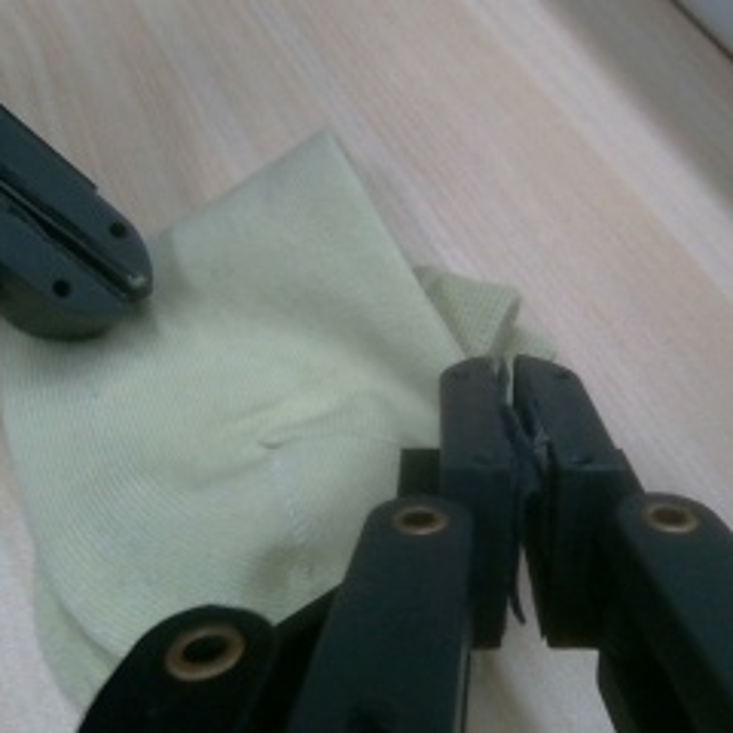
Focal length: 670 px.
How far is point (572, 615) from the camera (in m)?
0.072
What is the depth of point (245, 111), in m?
0.167
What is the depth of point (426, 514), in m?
0.065
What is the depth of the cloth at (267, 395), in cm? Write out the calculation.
Actual size ≈ 7.6 cm
Edges: (33, 536), (429, 299)
Size in the image = √((429 − 33)² + (536 − 299)²) = 462 px
Distance from the camera = focal length × actual size ÷ size in the image = 670 × 7.6 ÷ 462 = 11.0 cm
